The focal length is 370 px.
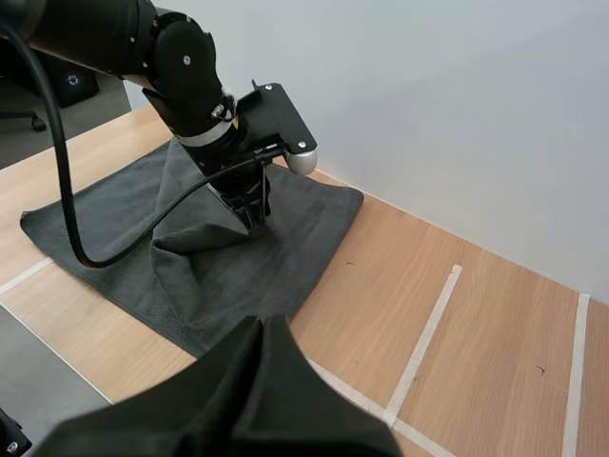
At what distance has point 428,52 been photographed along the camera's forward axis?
42.8 cm

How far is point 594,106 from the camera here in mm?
371

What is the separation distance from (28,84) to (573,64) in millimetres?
2550

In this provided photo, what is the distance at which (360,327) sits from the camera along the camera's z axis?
43.7 centimetres

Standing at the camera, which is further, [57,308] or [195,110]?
[57,308]

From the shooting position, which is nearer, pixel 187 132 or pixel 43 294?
pixel 187 132

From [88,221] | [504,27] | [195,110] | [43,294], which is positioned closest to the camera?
[195,110]

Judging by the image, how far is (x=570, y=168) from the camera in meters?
0.419

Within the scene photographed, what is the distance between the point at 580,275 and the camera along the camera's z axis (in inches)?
19.22

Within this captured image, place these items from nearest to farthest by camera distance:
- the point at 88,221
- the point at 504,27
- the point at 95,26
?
1. the point at 95,26
2. the point at 504,27
3. the point at 88,221

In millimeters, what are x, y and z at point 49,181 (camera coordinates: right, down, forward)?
(-396, -78, 563)

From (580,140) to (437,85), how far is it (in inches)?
6.58

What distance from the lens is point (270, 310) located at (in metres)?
0.437

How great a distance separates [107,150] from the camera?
2.067ft

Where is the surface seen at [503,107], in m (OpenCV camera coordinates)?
(0.225, -0.143, 0.418)

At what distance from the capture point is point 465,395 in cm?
39.1

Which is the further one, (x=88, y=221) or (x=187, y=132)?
(x=88, y=221)

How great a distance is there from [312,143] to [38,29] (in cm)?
21.1

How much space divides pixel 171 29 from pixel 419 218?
0.441m

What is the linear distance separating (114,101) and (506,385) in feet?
7.669

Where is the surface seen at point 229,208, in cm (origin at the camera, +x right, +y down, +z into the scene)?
(-8.1, -2.5, 38.7)

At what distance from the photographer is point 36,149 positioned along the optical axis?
5.684ft

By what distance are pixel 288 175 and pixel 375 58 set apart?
0.759 ft
